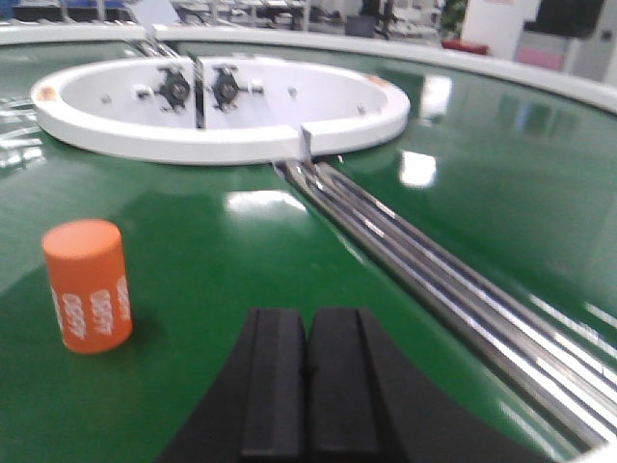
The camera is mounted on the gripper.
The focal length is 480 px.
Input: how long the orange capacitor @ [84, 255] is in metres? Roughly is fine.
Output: 0.09 metres
